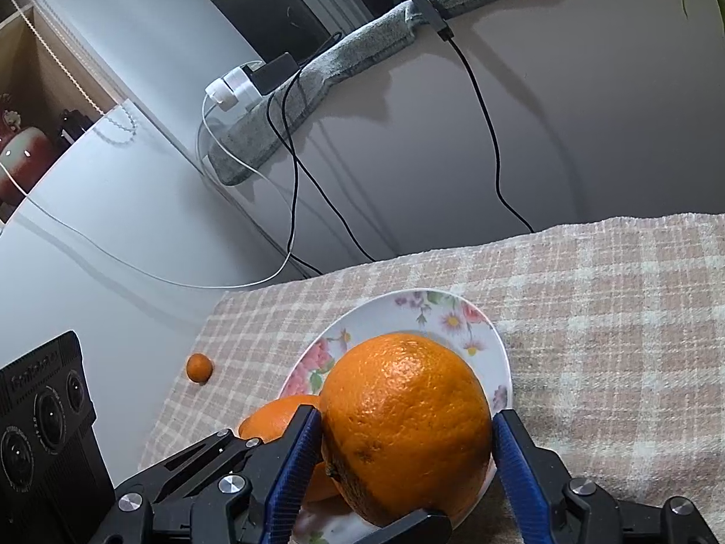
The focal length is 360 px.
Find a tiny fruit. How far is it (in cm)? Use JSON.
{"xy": [200, 369], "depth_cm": 41.9}
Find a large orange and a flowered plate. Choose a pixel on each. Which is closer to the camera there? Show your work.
Large orange: at (405, 408), depth ≈ 10.0 cm
Flowered plate: at (327, 527), depth ≈ 18.2 cm
Depths: 10.0 < 18.2
Closer: large orange
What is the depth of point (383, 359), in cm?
11.0
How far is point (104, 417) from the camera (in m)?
0.39
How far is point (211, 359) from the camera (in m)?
0.45
